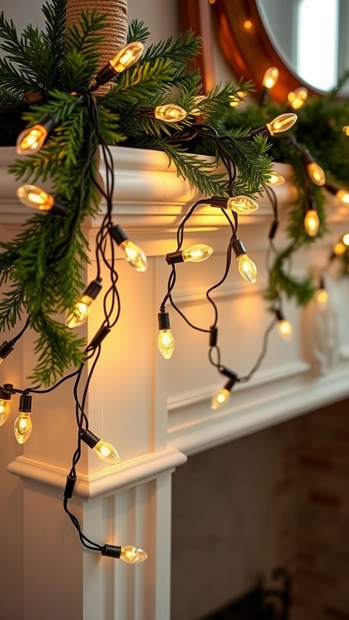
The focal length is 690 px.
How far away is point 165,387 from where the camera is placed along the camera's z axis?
0.97 meters

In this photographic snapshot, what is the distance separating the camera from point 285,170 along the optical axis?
108 cm

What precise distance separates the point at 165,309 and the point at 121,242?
340 millimetres

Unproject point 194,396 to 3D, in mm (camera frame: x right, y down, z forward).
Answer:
(31, 136, 1088)

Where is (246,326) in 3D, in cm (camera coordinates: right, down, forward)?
(12, 3, 119)

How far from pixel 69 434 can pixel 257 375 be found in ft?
1.55

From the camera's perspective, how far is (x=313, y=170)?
38.9 inches

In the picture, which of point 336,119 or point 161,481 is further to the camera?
point 336,119

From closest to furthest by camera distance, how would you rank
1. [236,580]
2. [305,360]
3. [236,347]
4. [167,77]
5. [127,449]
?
[167,77] → [127,449] → [236,347] → [305,360] → [236,580]

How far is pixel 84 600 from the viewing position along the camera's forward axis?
886mm

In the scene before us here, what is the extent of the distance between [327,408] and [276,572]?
501mm

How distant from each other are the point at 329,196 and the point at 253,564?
117 centimetres

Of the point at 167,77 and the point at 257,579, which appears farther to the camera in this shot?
the point at 257,579

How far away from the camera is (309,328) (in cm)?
138

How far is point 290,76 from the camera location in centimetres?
143

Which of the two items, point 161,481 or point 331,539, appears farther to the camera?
point 331,539

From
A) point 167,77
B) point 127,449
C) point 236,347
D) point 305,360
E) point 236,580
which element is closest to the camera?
point 167,77

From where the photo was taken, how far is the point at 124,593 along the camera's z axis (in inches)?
37.6

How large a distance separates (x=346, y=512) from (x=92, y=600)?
1340 mm

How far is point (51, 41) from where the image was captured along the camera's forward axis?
0.82m

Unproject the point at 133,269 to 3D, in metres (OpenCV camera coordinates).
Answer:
(-0.05, -0.05, 0.89)

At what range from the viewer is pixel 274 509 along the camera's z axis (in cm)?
206

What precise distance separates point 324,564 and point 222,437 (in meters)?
1.17
